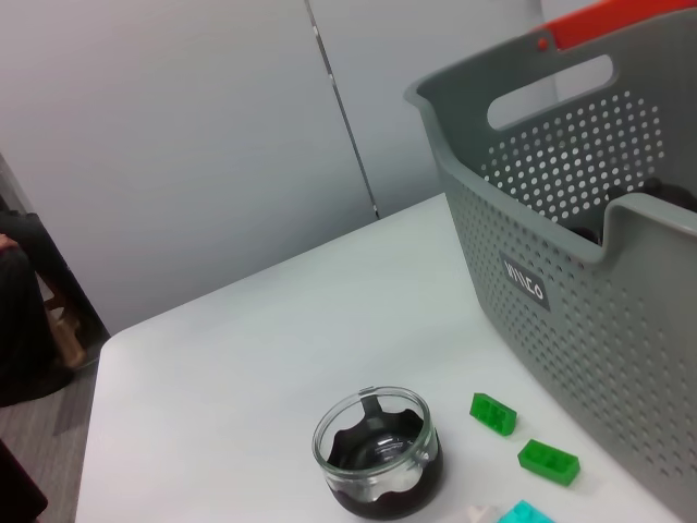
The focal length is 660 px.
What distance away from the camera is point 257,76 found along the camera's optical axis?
0.768m

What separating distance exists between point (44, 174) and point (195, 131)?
18.1 cm

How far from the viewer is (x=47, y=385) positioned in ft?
7.519

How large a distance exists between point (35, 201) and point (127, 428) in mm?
351

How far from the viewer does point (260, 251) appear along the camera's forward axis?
33.81 inches

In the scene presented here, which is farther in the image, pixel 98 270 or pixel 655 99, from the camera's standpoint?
pixel 98 270

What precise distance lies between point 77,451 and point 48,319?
1.880ft

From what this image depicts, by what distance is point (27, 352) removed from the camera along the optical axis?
2268 mm

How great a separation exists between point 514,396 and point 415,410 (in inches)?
3.12

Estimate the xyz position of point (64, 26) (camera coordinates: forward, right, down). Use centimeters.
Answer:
(71.3, -31.0, -25.6)

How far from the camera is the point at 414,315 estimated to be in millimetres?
579

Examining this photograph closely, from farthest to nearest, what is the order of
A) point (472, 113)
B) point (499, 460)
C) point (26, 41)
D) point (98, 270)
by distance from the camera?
point (98, 270) → point (26, 41) → point (472, 113) → point (499, 460)

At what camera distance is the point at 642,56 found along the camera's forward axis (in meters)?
0.549

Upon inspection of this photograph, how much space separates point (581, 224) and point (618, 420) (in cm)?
28.5

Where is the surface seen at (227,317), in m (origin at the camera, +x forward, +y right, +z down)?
(0.695, -0.135, 0.055)

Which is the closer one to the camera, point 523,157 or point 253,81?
point 523,157

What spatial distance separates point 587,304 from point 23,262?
2190 mm

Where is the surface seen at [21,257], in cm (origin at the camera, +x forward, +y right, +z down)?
(215.5, -107.9, -2.5)

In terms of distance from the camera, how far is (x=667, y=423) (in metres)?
0.296

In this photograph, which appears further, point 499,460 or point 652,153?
point 652,153

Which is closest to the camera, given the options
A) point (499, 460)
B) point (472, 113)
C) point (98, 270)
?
point (499, 460)

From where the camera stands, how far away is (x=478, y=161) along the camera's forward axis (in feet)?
1.785

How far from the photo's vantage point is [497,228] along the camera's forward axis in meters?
0.400
